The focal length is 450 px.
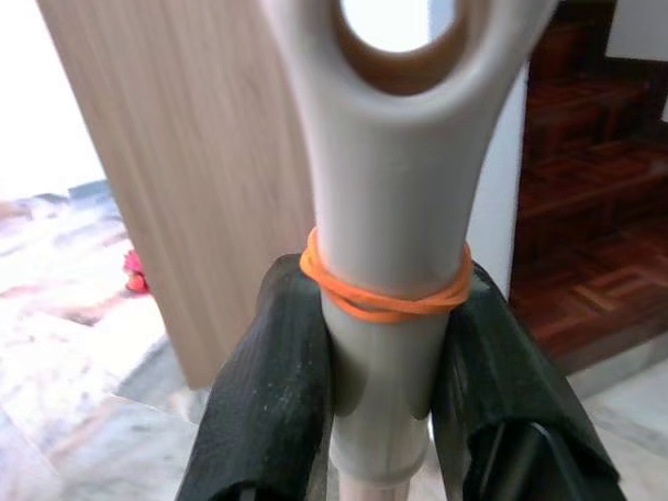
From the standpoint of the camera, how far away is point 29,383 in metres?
1.281

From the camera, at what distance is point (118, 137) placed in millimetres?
858

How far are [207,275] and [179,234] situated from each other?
0.385 feet

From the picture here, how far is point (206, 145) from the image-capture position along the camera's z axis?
90.5 cm

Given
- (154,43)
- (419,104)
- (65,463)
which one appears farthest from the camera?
(65,463)

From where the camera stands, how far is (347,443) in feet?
0.281

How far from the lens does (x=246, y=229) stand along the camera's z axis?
1.008 metres

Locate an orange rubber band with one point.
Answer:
(386, 294)

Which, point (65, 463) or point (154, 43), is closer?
point (154, 43)

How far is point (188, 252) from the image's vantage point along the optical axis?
990mm

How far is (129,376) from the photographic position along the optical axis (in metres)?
1.256

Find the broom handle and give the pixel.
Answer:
(390, 201)

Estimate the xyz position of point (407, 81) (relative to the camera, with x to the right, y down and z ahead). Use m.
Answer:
(0.012, -0.028, 0.073)

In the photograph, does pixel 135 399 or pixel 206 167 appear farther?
pixel 135 399

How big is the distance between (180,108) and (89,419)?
0.811 meters

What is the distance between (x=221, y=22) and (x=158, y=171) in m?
0.309

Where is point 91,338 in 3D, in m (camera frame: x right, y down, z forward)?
(-0.764, 0.279, 1.433)

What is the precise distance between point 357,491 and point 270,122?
89.3 centimetres

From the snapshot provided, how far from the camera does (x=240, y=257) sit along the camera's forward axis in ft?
3.396
